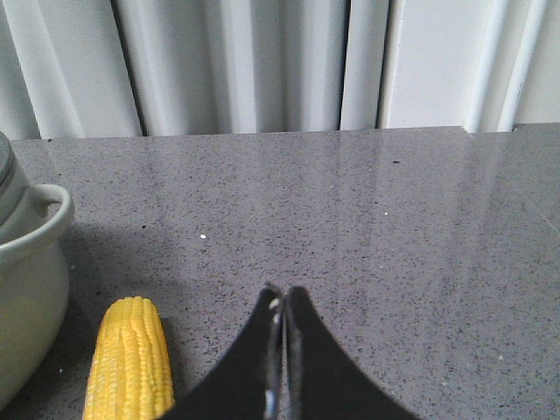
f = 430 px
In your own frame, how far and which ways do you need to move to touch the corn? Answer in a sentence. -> That's 3.4 inches to the left, 4.3 inches down and 3.7 inches forward.
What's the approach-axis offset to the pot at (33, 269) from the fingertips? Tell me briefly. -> Something like 5.7 inches.
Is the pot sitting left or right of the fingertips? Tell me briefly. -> Looks like left.
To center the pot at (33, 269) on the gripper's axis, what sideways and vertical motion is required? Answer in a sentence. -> The sideways and vertical offset from the gripper's axis to the pot at (33, 269) is 6.2 inches to the left and 2.6 inches down.
